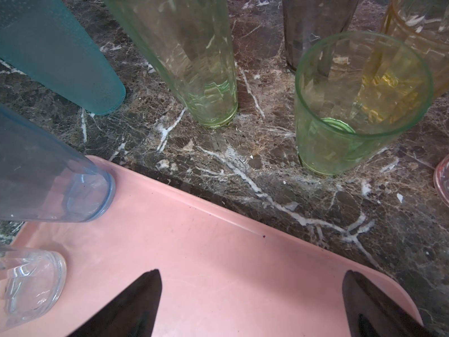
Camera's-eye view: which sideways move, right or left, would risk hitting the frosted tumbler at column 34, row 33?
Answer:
left
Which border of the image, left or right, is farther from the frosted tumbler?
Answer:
right
